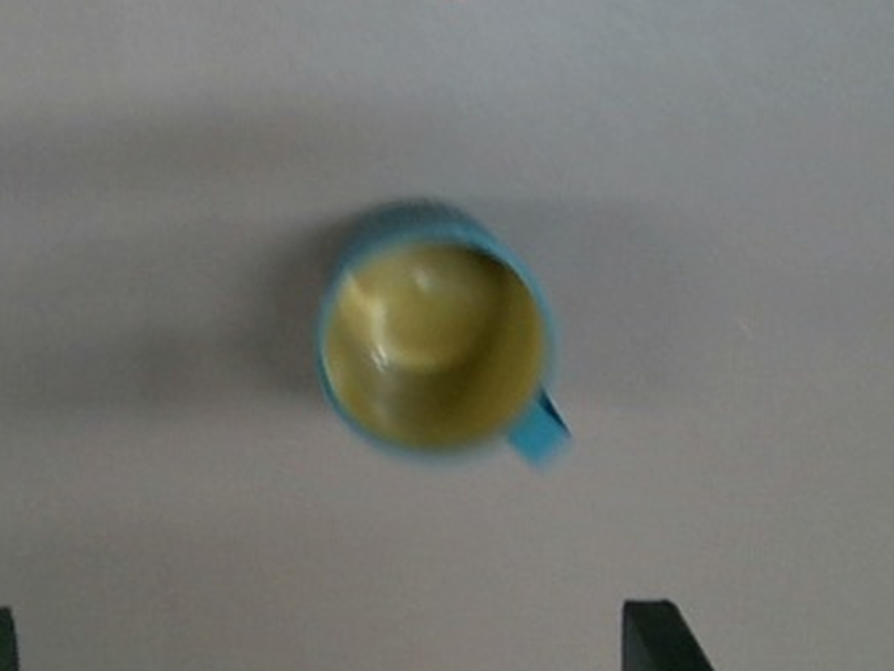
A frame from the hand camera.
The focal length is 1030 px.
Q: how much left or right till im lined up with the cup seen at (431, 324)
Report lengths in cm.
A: Right 3.2 cm.
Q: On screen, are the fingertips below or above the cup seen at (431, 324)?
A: Below.
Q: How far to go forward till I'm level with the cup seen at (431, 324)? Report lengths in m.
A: 0.281 m.
